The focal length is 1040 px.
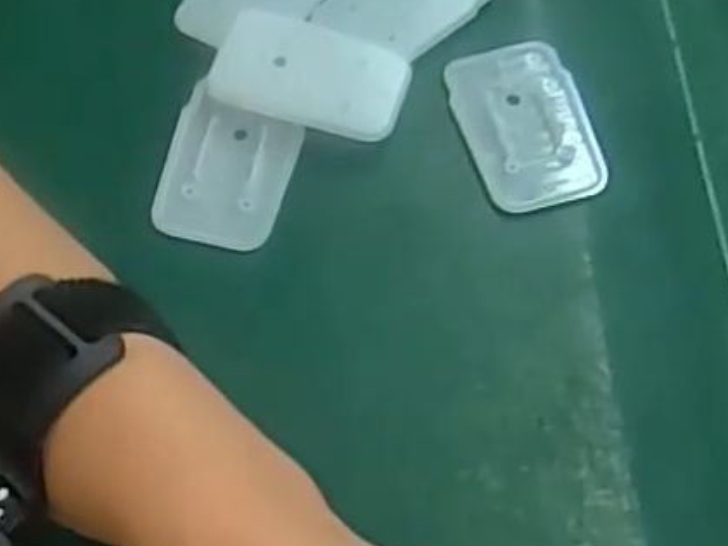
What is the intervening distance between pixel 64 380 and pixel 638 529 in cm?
18.3

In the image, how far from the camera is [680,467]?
0.326 m

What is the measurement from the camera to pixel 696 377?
339 mm

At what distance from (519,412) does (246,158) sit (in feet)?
0.432

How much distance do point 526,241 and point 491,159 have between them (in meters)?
0.032

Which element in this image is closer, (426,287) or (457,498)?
(457,498)

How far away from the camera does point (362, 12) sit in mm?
396

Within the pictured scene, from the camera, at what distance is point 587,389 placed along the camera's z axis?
1.119 feet

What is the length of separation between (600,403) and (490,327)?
0.142ft

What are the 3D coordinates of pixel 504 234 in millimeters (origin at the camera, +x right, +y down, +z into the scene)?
(49, -14, 366)

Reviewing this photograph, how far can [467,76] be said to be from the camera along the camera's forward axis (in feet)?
1.287

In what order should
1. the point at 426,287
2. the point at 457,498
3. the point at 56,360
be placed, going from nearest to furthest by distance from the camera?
the point at 56,360 → the point at 457,498 → the point at 426,287

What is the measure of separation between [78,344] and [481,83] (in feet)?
0.670

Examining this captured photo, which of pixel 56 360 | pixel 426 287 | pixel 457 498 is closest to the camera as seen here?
pixel 56 360

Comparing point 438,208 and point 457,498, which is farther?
point 438,208

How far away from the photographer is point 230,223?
1.190ft

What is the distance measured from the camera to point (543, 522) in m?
0.320

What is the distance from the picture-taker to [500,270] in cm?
35.8

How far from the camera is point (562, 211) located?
1.208 feet

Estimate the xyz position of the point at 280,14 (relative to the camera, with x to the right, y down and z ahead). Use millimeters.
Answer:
(-31, -95, 387)

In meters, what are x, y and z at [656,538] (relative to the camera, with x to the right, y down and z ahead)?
(0.089, 0.081, 0.318)

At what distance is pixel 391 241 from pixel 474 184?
37 mm

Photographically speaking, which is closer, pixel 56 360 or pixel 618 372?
pixel 56 360
